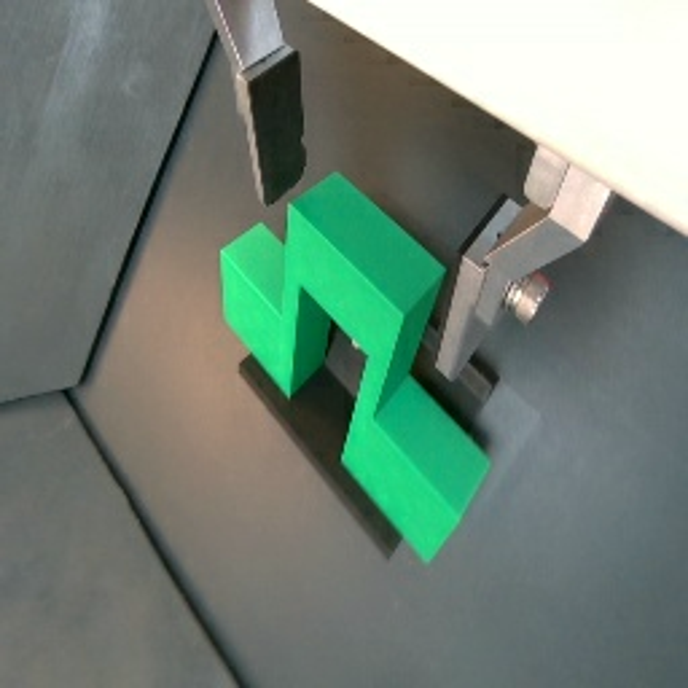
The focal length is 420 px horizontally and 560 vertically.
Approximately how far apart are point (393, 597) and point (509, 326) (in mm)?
137

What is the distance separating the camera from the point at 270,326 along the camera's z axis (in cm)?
22.8

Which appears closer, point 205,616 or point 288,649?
point 288,649

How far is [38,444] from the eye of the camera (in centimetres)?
35.2

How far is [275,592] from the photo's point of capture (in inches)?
11.25

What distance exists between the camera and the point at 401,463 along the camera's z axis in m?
0.192

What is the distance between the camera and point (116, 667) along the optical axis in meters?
0.288

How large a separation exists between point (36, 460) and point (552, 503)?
385 millimetres

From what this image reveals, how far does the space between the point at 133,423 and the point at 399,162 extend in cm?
26.1

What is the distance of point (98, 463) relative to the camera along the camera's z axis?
350 millimetres

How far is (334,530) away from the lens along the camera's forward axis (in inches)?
10.53

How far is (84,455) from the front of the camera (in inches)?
13.85

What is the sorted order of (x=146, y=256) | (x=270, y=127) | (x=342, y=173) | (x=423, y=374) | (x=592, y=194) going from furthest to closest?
(x=146, y=256)
(x=342, y=173)
(x=423, y=374)
(x=270, y=127)
(x=592, y=194)

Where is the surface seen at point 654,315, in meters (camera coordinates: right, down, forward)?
(0.151, -0.010, 0.198)

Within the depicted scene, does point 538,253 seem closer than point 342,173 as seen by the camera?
Yes

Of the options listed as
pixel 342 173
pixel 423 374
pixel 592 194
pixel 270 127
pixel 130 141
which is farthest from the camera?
pixel 130 141

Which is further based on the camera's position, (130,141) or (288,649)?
(130,141)

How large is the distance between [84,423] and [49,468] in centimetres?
3.9

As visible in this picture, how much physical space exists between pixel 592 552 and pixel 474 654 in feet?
0.251

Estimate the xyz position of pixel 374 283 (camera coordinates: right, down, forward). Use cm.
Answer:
(1.4, -1.7, 15.9)

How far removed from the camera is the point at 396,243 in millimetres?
172

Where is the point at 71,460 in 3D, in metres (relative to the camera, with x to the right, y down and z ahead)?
(-0.223, 0.074, 0.349)

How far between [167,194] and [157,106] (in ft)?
0.160
